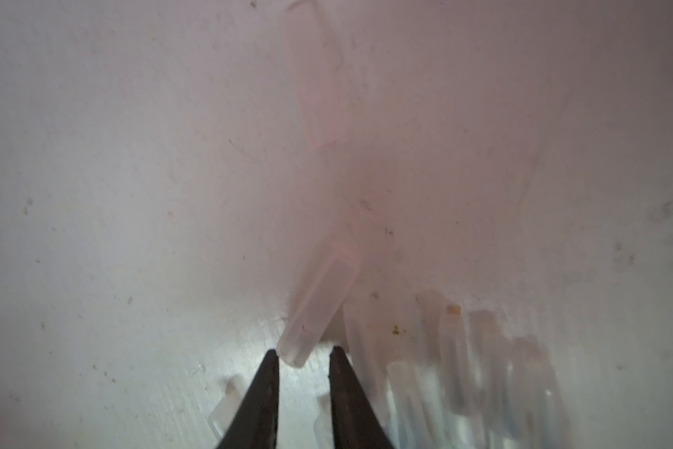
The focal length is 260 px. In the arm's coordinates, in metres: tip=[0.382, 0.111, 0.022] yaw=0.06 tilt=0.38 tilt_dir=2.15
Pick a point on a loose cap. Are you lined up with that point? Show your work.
Loose cap: at (315, 303)
Going straight down, the gripper lands at: (314, 342)
Offset right in the picture: about 0.001 m
Offset up in the picture: about 0.015 m
Picture right, in the arm's axes = (cos(yaw), sin(yaw)) = (cos(0.06), sin(0.06)) = (0.998, 0.060)
Picture up, in the arm's axes = (-sin(yaw), cos(yaw)) = (-0.060, 0.998)
Move = offset right * picture right + offset up * picture up = 0.001 * (0.998, 0.060) + 0.015 * (-0.060, 0.998) = (0.000, 0.015) m
Goal = tip + move = (0.382, 0.111) + (0.000, 0.015) = (0.382, 0.126) m
Distance to move = sqrt(0.000^2 + 0.015^2) = 0.015 m
Lined up (within 0.02 m)? 0.015 < 0.02, so yes
